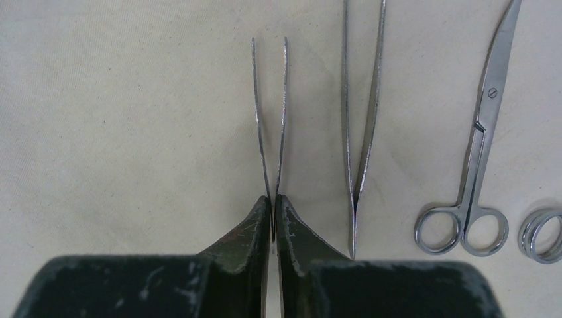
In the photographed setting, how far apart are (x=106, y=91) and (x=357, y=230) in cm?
14.4

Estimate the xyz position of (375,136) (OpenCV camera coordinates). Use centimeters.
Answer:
(4.8, -1.3, 14.5)

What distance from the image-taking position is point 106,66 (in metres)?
0.130

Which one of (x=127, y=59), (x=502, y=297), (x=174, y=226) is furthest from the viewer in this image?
(x=502, y=297)

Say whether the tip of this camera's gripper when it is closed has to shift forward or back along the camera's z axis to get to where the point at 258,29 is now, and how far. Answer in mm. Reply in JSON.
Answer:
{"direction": "back", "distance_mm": 19}

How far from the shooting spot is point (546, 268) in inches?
6.63

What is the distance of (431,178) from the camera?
15.2 centimetres

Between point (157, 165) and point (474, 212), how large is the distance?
172 millimetres

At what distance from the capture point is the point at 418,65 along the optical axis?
0.451 feet

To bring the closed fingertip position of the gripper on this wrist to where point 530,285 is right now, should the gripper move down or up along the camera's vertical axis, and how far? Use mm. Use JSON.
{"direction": "down", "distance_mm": 55}

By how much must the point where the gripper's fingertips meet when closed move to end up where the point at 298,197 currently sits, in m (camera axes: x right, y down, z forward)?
(0.013, -0.001, 0.001)

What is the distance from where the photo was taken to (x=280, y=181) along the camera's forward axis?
148 millimetres

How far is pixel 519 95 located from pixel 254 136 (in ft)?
0.447

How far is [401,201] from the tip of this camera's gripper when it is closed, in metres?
0.069

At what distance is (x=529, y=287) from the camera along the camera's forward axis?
0.559 ft

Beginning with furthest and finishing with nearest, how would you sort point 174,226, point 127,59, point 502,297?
point 502,297 → point 174,226 → point 127,59

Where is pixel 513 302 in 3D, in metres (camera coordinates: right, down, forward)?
(0.142, 0.086, 0.173)

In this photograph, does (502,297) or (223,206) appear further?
(502,297)

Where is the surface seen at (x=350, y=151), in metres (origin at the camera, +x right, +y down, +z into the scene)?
(0.035, -0.005, 0.146)

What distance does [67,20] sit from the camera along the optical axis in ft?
0.410

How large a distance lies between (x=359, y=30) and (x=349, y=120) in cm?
4.2

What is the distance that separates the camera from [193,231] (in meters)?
0.151

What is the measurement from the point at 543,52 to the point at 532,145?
46mm

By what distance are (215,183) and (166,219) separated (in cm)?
3.2

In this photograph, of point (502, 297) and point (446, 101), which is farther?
point (502, 297)

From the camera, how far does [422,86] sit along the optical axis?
0.140m

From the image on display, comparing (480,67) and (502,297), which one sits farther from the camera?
(502,297)
